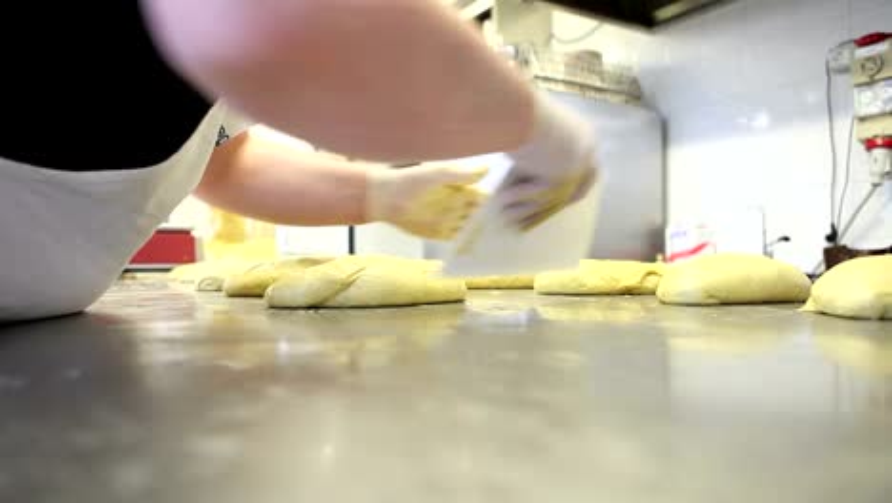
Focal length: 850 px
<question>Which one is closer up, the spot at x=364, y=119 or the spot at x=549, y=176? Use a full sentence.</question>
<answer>When the spot at x=364, y=119 and the spot at x=549, y=176 are compared by distance to the camera, the closer is the spot at x=364, y=119.</answer>
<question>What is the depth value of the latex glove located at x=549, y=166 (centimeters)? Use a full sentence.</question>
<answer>The estimated depth of the latex glove located at x=549, y=166 from the camera is 93.0 cm.</answer>
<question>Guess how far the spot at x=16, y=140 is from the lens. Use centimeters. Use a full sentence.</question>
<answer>From the viewpoint of this photo, the spot at x=16, y=140 is 92.4 cm away.</answer>
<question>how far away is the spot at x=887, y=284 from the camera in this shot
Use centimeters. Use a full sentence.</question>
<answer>Looking through the camera, the spot at x=887, y=284 is about 121.7 cm away.</answer>
